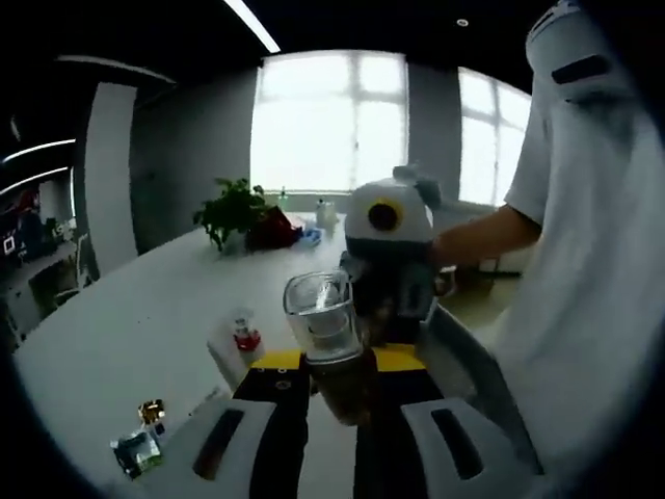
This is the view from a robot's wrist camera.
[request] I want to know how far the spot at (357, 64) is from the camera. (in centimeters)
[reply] About 184.4 centimeters
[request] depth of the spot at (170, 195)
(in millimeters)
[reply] About 2377 millimeters
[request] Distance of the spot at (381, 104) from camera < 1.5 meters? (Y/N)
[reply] N
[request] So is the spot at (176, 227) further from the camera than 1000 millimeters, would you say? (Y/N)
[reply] Y
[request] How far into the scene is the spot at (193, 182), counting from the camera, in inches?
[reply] About 92.0 inches
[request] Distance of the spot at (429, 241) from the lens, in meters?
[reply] About 0.170 meters
